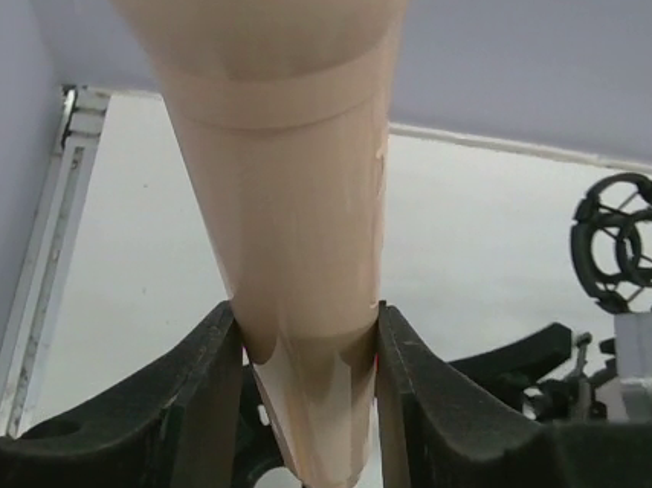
Between the spot at pixel (539, 316) and the spot at pixel (255, 151), the lens is nearest to the spot at pixel (255, 151).
The spot at pixel (330, 52) is at a depth of 6.8 centimeters.
As far as I can tell, the beige microphone @ (287, 160) is 8.1 centimeters from the camera.
The distance from the camera to the metal rail @ (43, 267) is 56.5 centimeters.
The spot at pixel (107, 336) sits 53.3 centimeters from the camera.
In the real scene, the metal rail @ (43, 267) and the spot at pixel (255, 151) are separated by 55.0 centimeters, point to point.
In the depth comparison of the spot at pixel (52, 32) and the spot at pixel (225, 52), the closer one is the spot at pixel (225, 52).
